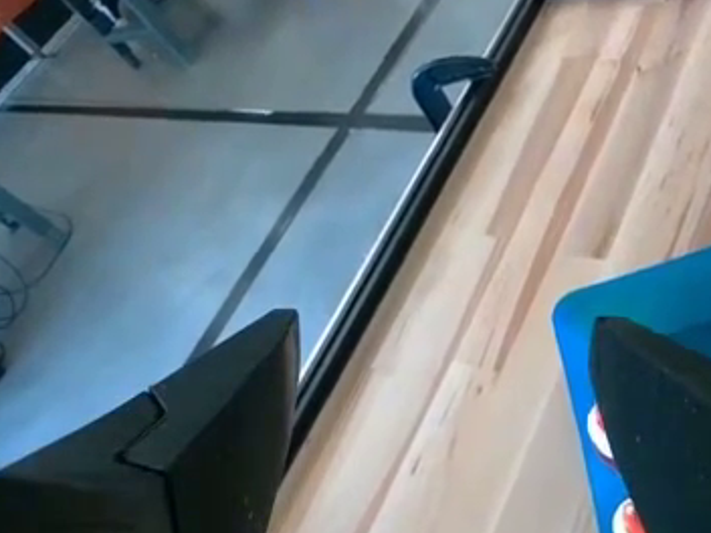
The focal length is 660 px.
Q: How much farther into the scene does point <219, 227> lie than point <501, 49>? Tell me briefly.
A: 165 cm farther.
Q: what is distance of point <196, 7> to the camera
Tell me briefly.
A: It's 373 cm away.
Q: Work out how far point <312, 231> is from the camera's viewpoint. Tell me briefly.
A: I'd estimate 206 cm.
Q: What's the distance from my viewpoint to point <63, 212>? Tell me briefly.
A: Maybe 306 cm.
Q: Check which of point <279, 35> and point <685, 87> is farther from the camera. Tell me briefly.
A: It's point <279, 35>.
Q: If I drew a straight line from point <312, 231> to point <685, 87>, how long would it be? Tell me briefly.
A: Straight line: 156 cm.
